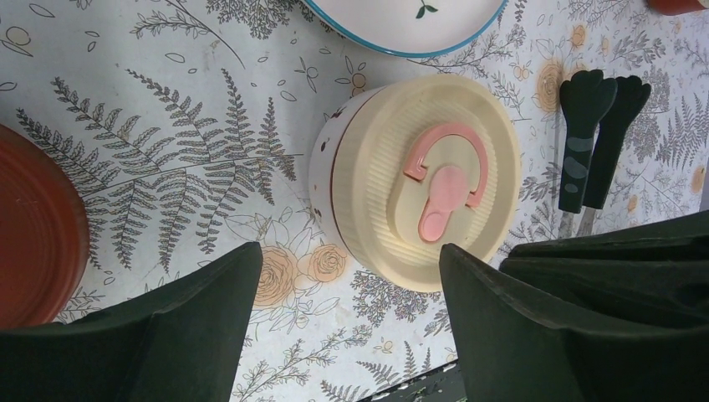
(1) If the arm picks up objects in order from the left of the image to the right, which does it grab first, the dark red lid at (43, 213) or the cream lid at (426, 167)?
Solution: the dark red lid
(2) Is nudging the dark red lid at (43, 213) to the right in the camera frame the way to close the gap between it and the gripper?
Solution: yes
